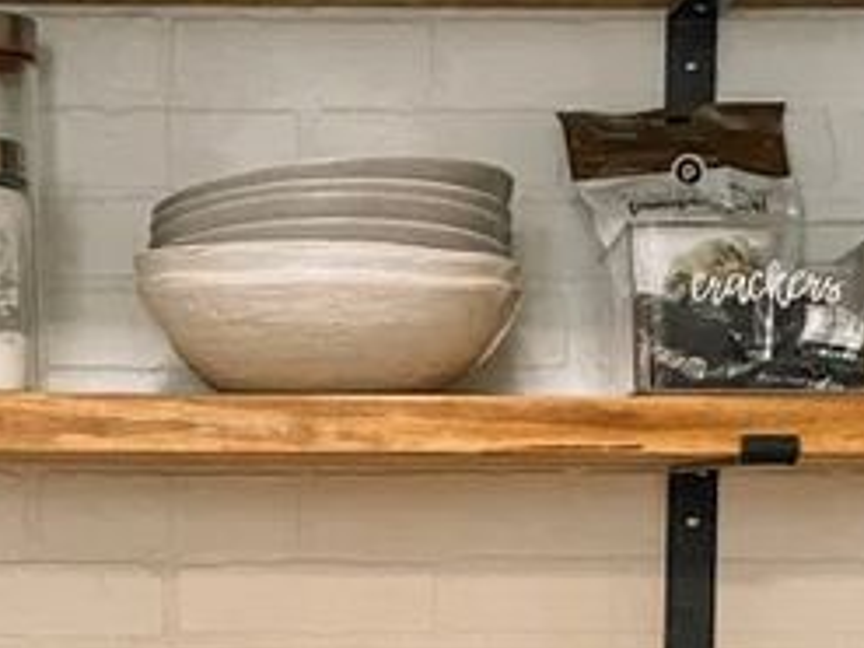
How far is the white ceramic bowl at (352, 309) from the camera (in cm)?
196.9
